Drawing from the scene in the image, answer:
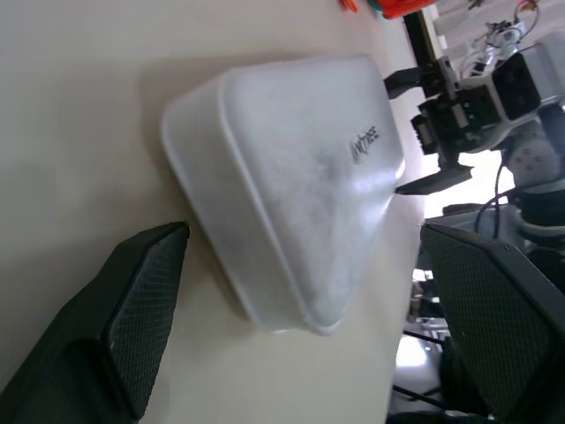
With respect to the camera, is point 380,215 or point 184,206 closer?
point 184,206

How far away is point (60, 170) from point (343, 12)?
0.30 metres

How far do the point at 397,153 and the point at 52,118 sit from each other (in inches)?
7.76

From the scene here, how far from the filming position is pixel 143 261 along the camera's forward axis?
0.230 feet

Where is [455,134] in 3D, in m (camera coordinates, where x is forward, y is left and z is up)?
(0.270, -0.135, 0.062)

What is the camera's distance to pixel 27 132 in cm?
7.5

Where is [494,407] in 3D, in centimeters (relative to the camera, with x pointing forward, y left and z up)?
(6.9, -4.3, -3.9)

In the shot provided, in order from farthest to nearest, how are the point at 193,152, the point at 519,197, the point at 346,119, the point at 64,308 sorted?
the point at 519,197, the point at 346,119, the point at 193,152, the point at 64,308

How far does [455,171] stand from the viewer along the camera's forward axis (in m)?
0.27

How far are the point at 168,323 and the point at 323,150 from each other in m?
0.07

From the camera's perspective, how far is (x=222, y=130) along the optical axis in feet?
0.28

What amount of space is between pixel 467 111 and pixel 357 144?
155 millimetres

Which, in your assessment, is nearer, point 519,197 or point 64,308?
point 64,308

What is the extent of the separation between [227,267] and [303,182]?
35 mm

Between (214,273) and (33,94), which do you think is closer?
(33,94)

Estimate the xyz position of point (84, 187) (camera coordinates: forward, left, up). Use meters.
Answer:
(0.083, 0.047, 0.006)

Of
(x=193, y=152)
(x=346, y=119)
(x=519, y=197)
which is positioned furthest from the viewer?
(x=519, y=197)

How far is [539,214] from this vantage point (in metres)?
0.35

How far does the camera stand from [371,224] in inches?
6.03

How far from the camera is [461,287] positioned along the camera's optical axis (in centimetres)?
8.1

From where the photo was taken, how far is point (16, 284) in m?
0.07

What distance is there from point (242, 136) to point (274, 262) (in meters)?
0.03

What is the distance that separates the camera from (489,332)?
0.07 metres
